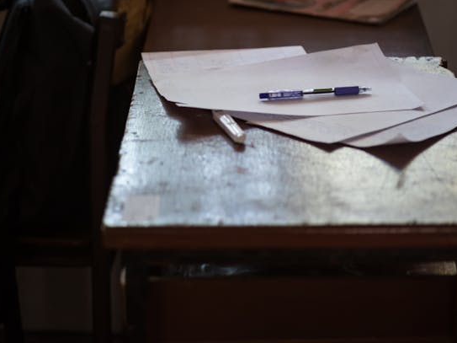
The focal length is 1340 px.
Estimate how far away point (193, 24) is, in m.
2.085
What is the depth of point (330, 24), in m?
2.079
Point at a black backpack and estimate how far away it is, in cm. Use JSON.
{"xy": [26, 128], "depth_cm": 203.1}
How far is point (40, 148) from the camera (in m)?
2.025
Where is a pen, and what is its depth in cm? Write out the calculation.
Location: (311, 92)
Edges: (260, 96), (369, 88)
Span in the image = sqrt((369 - 260)^2 + (96 - 88)^2) = 109 px
Physical span ≈ 14.4 cm
Depth = focal length * physical span / span in the image = 1340 * 14.4 / 109 = 177.0 cm
